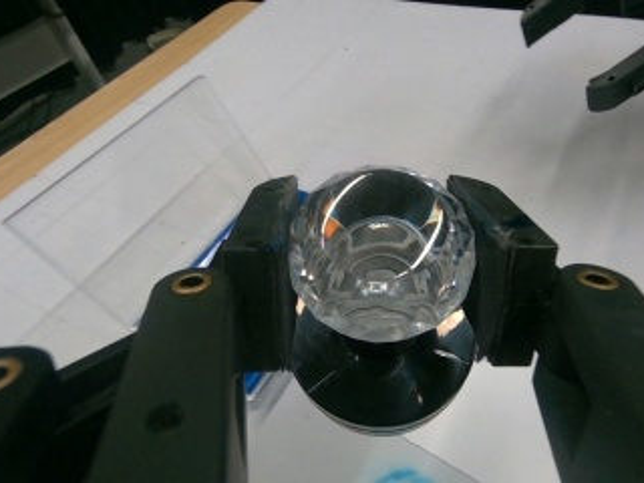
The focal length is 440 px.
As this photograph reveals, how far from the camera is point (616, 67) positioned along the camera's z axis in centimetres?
21.9

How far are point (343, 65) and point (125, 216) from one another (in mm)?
281

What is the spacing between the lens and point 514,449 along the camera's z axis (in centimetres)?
19.5

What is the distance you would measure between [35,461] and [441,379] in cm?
7.7

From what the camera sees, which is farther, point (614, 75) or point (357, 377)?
point (614, 75)

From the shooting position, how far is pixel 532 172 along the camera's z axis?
307mm

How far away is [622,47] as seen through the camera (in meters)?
0.394

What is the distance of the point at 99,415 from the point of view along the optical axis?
68mm

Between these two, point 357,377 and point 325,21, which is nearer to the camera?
point 357,377

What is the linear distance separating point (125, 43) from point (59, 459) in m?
2.417

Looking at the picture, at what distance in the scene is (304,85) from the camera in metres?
0.430

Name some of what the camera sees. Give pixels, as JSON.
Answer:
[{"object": "faceted clear glass knob", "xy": [381, 250]}]

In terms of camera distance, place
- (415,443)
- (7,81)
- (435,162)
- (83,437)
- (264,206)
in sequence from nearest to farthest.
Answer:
1. (83,437)
2. (264,206)
3. (415,443)
4. (435,162)
5. (7,81)

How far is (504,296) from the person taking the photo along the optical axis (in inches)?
3.18

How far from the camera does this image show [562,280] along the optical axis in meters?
0.075

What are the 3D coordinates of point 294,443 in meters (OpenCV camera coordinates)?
(-0.013, 0.099, 0.213)

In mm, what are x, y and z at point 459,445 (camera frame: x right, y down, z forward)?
(65, 96, 200)

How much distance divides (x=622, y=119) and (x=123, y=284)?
1.286ft
